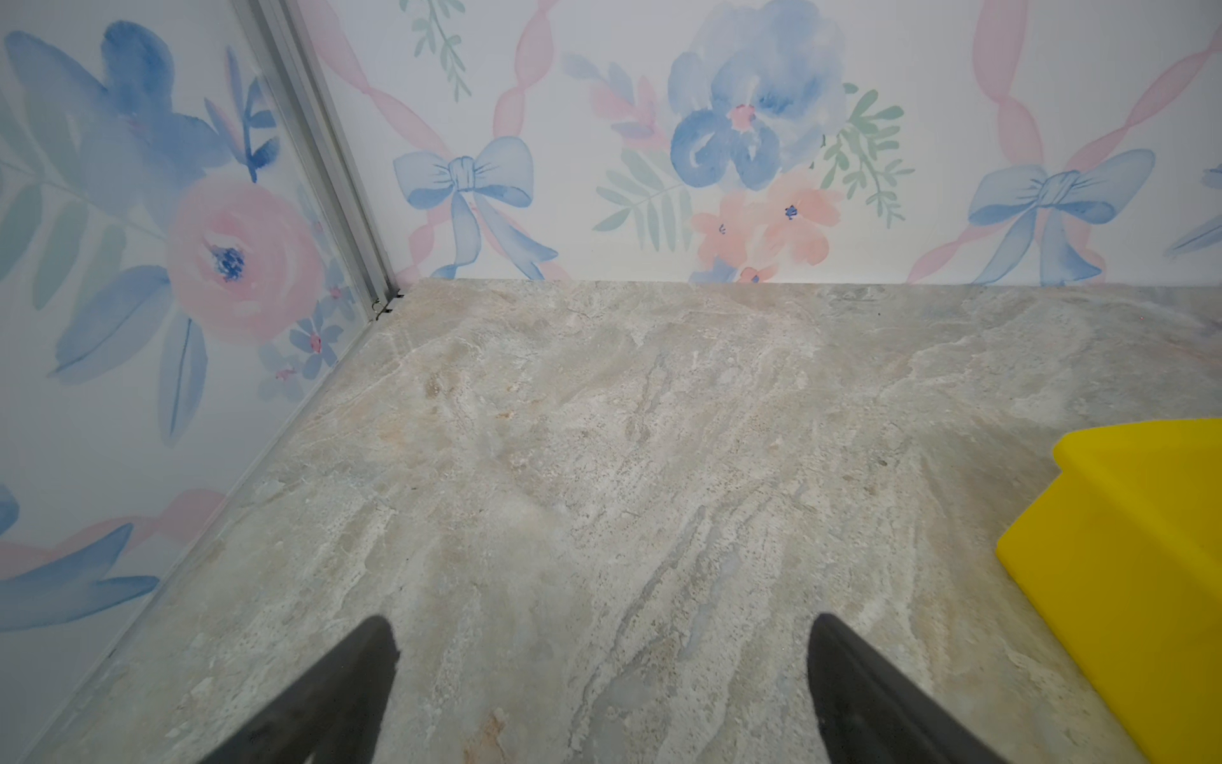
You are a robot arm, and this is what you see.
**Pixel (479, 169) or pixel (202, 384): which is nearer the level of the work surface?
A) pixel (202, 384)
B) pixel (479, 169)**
A

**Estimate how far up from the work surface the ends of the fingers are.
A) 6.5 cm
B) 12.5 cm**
B

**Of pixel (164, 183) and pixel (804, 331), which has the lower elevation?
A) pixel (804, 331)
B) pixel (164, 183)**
A

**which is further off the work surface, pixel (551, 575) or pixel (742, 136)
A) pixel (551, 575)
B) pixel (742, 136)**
B

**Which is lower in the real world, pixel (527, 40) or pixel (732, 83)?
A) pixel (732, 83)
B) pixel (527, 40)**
A

